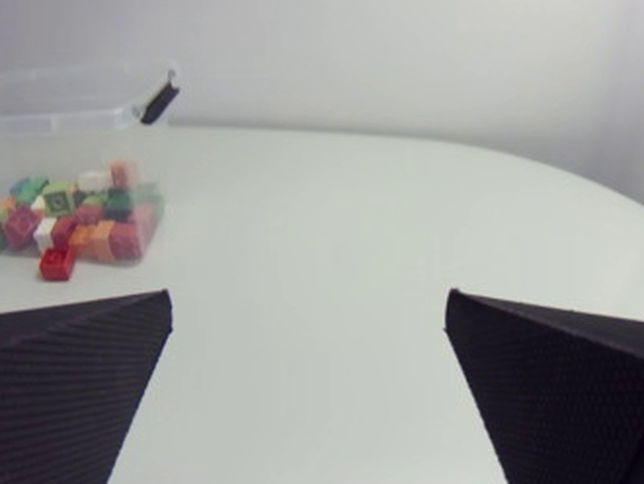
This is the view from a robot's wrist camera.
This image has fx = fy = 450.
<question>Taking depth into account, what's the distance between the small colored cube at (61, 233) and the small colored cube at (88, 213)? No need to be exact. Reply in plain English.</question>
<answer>~0.05 m</answer>
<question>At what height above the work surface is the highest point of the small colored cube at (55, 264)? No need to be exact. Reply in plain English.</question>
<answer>It reaches 0.02 m.</answer>
